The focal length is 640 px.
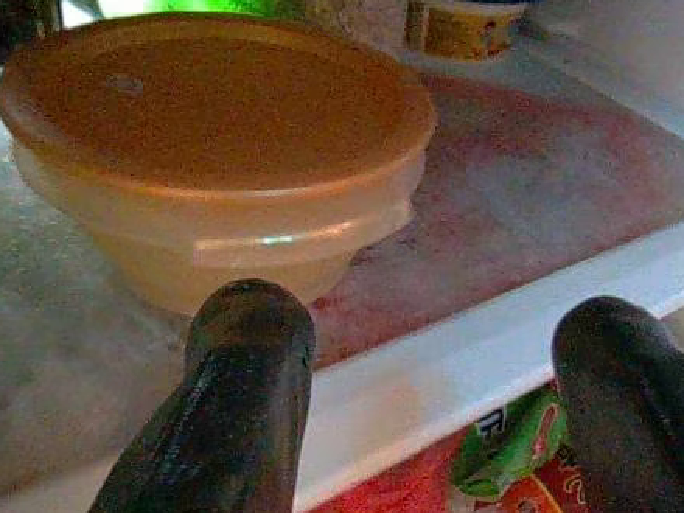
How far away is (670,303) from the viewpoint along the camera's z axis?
0.23 metres

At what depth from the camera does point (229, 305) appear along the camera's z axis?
0.09 metres

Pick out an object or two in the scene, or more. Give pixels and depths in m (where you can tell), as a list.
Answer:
- small blue-lidded tub (468, 6): 0.399 m
- orange lid (213, 146)

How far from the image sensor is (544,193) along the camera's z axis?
11.70 inches

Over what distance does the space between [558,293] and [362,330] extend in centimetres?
7.8

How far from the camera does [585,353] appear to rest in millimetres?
92

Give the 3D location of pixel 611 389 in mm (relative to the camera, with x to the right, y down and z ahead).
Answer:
(35, 17, 79)

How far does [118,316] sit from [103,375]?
2.2 cm

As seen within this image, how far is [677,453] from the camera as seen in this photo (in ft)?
0.20

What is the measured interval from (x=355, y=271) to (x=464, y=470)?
12.6 centimetres

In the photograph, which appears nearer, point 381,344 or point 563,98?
point 381,344

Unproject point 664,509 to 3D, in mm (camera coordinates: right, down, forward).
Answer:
(34, 27, 63)

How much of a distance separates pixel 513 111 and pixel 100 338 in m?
0.26

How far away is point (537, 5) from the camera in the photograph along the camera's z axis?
425mm

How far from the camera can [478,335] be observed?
217mm

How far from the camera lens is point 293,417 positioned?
0.08 m

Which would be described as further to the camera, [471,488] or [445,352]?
[471,488]

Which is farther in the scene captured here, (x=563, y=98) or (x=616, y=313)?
(x=563, y=98)
